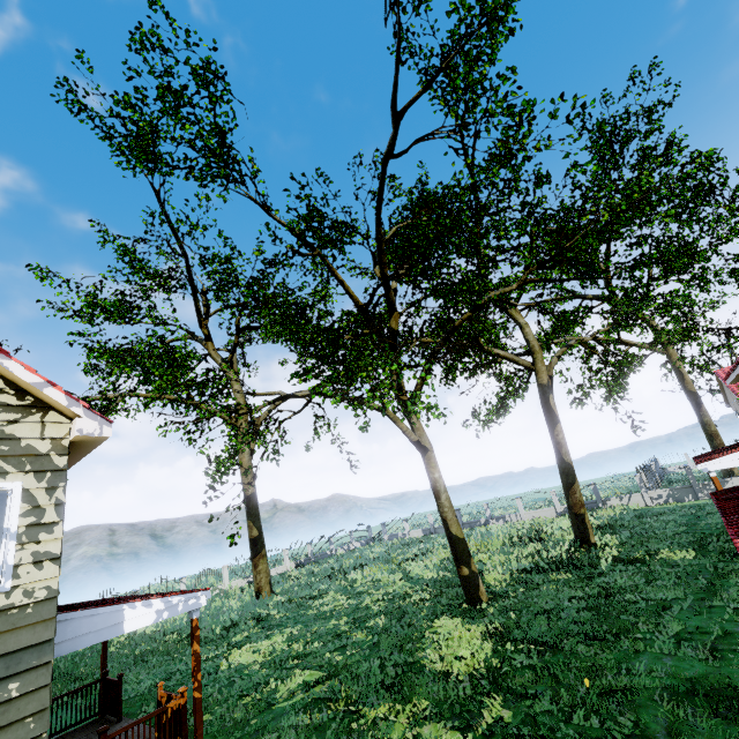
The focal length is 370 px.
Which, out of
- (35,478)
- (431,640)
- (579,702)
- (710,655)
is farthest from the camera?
(431,640)

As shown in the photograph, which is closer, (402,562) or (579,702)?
(579,702)

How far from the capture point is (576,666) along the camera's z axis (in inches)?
319

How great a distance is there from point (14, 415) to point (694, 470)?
63.0 m

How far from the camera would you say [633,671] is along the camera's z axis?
7.42 meters

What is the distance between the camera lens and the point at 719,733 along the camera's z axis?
17.8ft

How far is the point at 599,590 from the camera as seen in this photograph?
11852 mm

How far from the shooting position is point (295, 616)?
18234 millimetres

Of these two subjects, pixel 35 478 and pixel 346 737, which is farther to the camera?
pixel 346 737

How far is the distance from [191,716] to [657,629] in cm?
1203

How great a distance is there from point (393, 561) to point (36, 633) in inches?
958

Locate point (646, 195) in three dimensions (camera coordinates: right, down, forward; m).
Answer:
(9.45, -5.94, 12.62)

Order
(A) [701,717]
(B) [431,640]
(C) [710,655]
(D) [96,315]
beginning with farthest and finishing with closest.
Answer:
(D) [96,315]
(B) [431,640]
(C) [710,655]
(A) [701,717]

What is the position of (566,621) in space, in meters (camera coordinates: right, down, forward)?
(5.52, 7.07, 10.36)

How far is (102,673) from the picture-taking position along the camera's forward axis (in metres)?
10.5

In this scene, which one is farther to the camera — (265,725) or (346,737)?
(265,725)

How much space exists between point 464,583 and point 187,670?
1080cm

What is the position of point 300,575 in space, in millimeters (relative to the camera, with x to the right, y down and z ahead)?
(-5238, 15715, 28172)

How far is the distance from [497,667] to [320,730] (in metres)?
4.06

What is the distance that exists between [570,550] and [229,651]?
16.0 m

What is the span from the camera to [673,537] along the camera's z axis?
1664 cm

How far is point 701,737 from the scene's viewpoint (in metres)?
5.47

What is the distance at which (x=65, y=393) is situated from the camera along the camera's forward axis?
19.3 ft
